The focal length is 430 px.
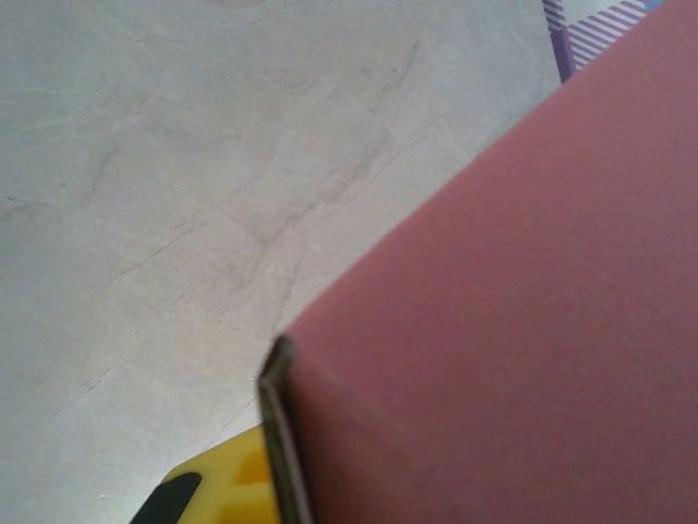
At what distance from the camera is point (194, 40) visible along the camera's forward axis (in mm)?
275

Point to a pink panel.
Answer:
[513,328]

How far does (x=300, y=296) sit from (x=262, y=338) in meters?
0.042

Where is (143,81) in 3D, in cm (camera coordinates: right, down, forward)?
(-12.1, -11.0, 25.8)

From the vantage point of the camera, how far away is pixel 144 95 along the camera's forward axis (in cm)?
25.8

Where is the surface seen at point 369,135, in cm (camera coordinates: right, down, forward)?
(2.2, -10.7, 35.9)

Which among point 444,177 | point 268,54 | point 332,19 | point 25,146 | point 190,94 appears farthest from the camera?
point 444,177

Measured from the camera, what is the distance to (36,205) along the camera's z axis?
0.227 m

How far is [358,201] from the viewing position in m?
0.353

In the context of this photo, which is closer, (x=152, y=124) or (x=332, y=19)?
(x=152, y=124)

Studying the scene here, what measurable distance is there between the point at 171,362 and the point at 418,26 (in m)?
0.355

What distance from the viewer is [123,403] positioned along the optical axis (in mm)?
252

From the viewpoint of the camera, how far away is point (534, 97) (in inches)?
19.90

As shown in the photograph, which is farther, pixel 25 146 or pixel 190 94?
pixel 190 94

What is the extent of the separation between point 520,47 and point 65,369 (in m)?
0.536

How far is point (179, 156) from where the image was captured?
0.886 feet

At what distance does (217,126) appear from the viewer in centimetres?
28.4

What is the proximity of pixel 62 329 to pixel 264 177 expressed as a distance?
0.155m
